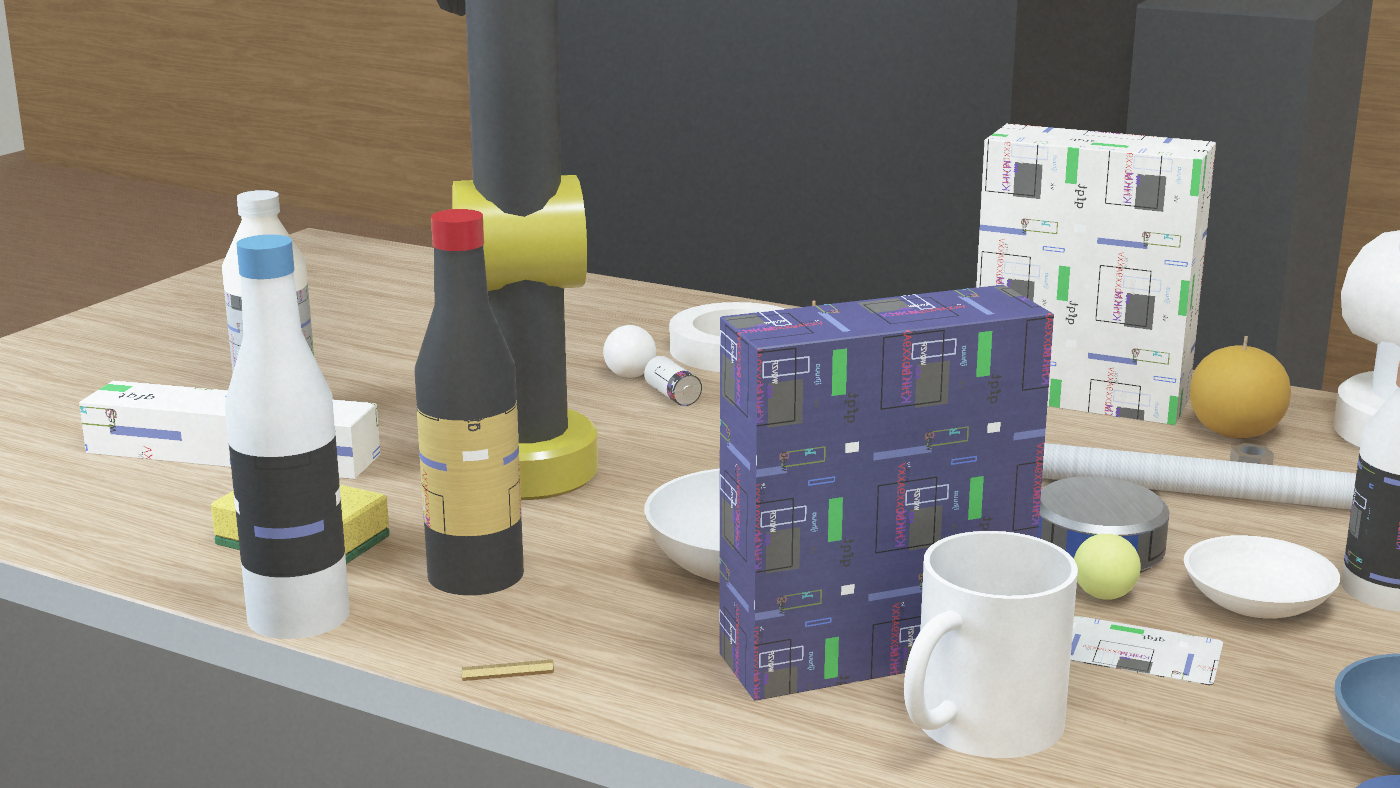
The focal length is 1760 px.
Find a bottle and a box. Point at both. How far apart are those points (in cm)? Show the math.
Bottle: at (283, 457), depth: about 98.7 cm
Box: at (1102, 258), depth: about 131.6 cm
Gap in the image plane: about 55.0 cm
Depth gap = 131.6 - 98.7 = 32.9 cm
Total distance = sqrt(gap in the image plane^2 + depth gap^2) = sqrt(55.0^2 + 32.9^2) = 64.1 cm
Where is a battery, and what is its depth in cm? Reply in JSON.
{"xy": [673, 380], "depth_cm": 136.8}
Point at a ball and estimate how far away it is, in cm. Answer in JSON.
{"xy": [629, 351], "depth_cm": 140.9}
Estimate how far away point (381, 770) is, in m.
0.560
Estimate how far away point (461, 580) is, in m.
1.074
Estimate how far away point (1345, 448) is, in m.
1.293
